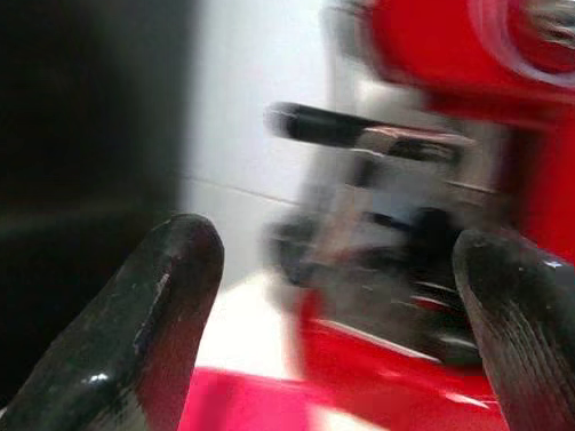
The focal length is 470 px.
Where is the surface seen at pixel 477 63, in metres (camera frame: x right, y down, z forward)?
(0.089, -0.071, 0.208)

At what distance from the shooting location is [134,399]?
60 mm

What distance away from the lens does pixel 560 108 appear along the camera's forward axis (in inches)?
7.83

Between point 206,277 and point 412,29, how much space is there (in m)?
0.18

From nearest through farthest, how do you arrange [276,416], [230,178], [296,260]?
[276,416] → [296,260] → [230,178]

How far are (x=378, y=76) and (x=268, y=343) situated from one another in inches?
7.99

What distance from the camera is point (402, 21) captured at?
0.22 m

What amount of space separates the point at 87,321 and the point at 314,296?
10.74 inches

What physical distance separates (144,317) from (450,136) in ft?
0.78

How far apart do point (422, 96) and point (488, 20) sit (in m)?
0.06

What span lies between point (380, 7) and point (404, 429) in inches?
9.06

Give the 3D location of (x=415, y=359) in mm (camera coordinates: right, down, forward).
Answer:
(73, 82, 264)

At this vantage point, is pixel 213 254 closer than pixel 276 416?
Yes

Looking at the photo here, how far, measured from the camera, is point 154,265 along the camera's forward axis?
7.3 cm

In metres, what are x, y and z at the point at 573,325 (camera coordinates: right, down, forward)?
(0.039, 0.015, 0.062)

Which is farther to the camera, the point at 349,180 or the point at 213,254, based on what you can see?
the point at 349,180

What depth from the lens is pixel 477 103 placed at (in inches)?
8.90

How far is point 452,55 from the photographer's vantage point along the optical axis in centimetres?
21.3

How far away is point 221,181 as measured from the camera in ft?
2.01

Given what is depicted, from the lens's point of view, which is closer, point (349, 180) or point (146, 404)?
point (146, 404)

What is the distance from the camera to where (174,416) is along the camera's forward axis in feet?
0.25

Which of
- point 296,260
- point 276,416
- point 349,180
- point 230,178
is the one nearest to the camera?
point 276,416

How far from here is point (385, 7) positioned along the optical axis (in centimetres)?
22.4
